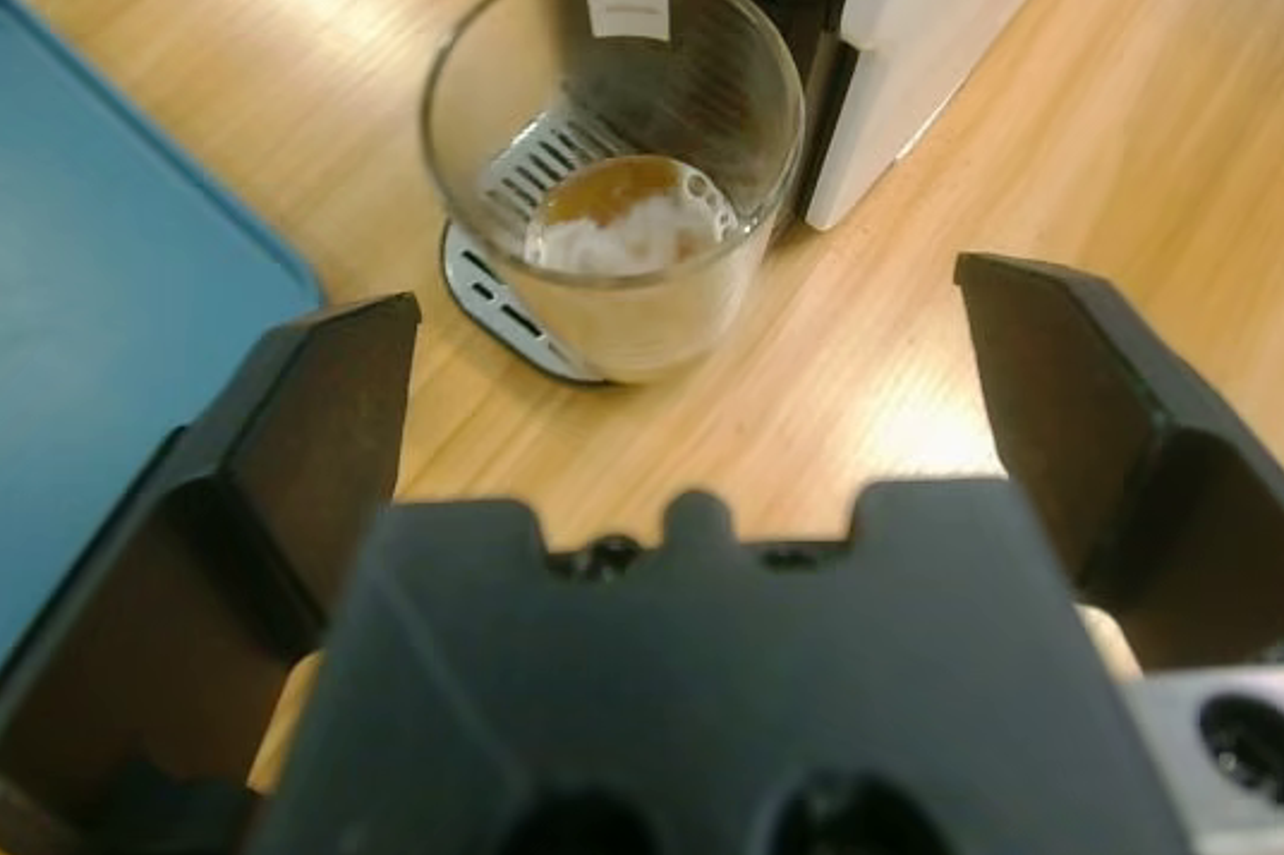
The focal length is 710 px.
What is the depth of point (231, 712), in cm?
7.6
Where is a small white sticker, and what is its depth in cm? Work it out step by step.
Pixel: (628, 13)
Edge pixels: (590, 10), (669, 10)
Apparent size = 669 - 590 = 79 px
Real size ≈ 1.8 cm
Depth = focal length * real size / apparent size = 710 * 1.8 / 79 = 16.2 cm
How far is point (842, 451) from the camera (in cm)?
22.1
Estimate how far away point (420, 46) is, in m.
0.267
